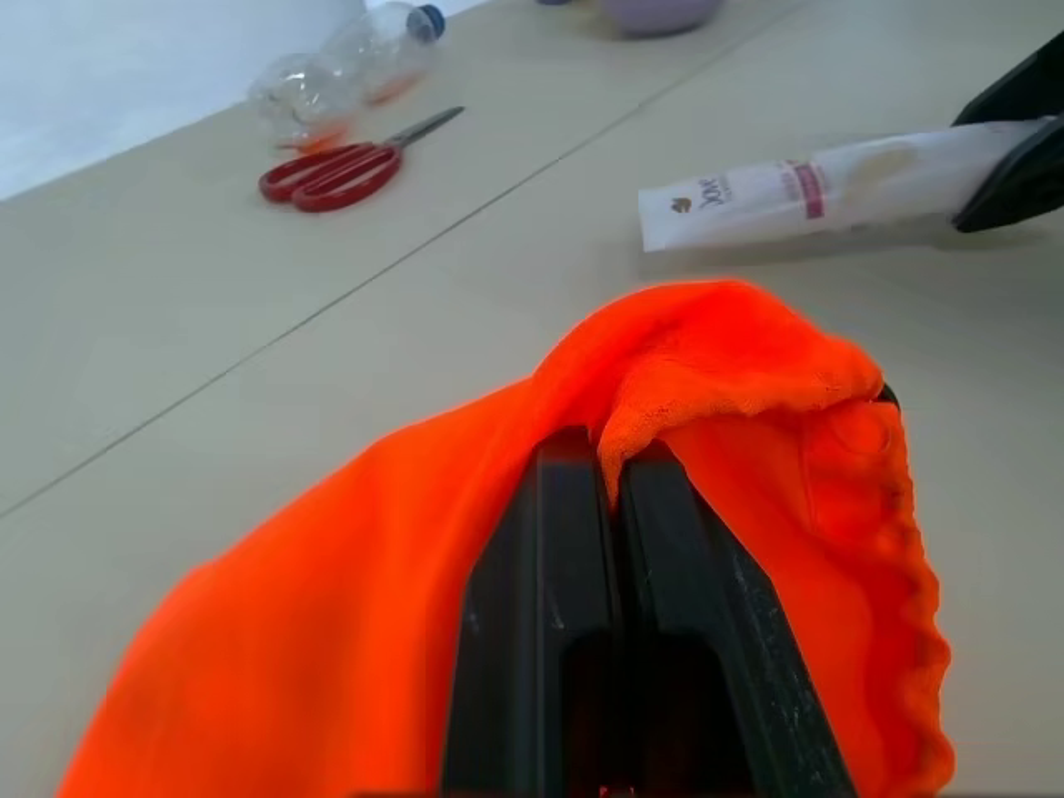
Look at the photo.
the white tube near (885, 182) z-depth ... 26 centimeters
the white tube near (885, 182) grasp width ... 3 centimeters
